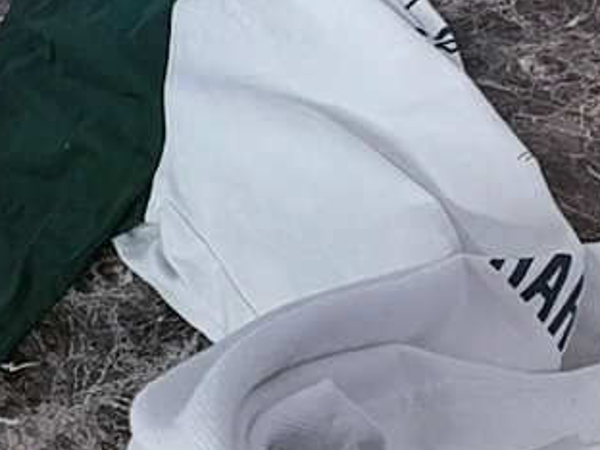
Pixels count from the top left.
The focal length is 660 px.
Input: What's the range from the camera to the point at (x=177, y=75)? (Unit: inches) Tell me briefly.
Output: 13.8 in from the camera.
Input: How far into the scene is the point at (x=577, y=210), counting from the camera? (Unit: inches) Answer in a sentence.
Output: I'd estimate 11.0 in.
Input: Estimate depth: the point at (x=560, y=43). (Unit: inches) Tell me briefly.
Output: Close to 12.3 in.
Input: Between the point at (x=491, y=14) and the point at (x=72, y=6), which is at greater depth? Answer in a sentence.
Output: The point at (x=72, y=6) is farther.
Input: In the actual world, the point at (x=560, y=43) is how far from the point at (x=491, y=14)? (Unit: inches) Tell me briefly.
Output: About 1.7 in.
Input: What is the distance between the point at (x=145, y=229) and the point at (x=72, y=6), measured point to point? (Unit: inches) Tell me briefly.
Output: 7.8 in or so.
